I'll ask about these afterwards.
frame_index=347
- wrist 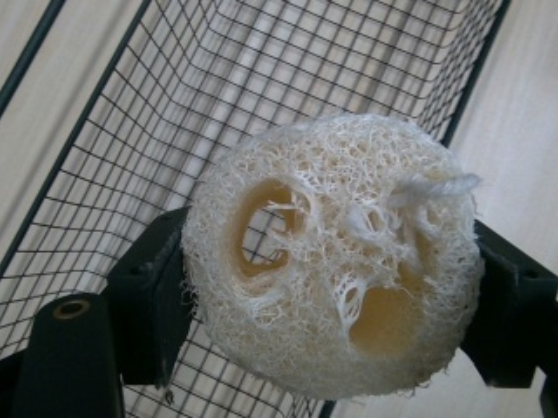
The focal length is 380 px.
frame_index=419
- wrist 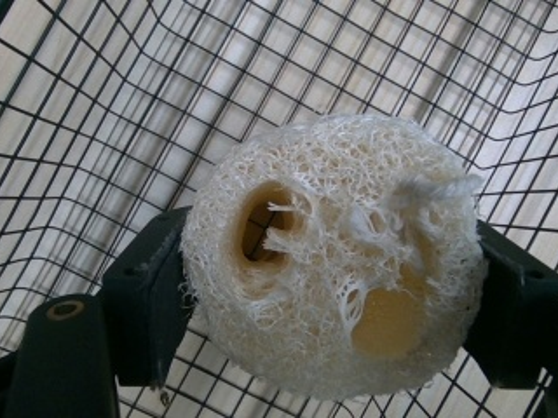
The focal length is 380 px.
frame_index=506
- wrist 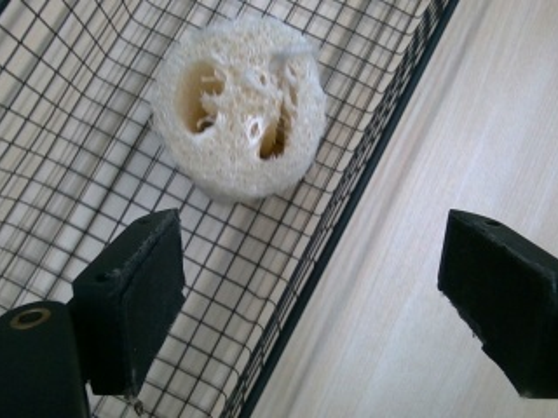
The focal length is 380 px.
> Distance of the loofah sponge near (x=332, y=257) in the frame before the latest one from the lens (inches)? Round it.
3 in
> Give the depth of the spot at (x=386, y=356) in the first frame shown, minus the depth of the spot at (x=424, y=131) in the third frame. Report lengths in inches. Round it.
-5 in
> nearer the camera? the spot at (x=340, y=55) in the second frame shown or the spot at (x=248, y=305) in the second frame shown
the spot at (x=248, y=305) in the second frame shown
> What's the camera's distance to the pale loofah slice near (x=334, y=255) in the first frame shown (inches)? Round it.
3 in
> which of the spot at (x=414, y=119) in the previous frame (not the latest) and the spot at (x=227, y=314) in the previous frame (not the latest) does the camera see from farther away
the spot at (x=414, y=119) in the previous frame (not the latest)
